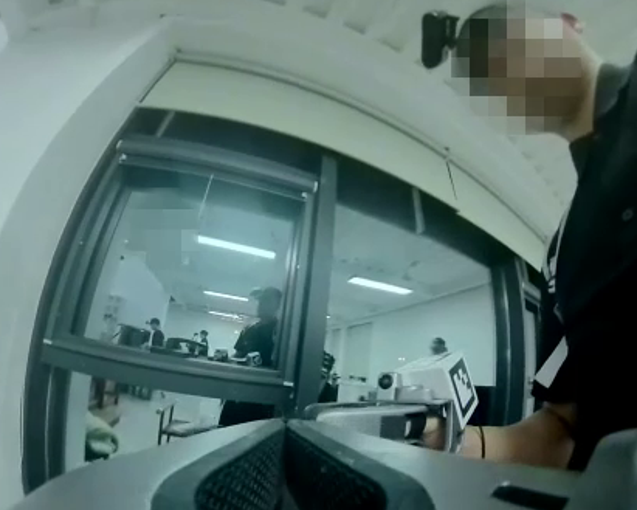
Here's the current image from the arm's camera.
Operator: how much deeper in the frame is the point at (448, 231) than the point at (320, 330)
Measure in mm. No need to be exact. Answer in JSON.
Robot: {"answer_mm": 845}
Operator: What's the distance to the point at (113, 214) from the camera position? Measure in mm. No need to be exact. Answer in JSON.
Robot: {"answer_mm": 755}
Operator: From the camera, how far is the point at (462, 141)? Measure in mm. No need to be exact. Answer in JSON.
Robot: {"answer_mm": 1467}
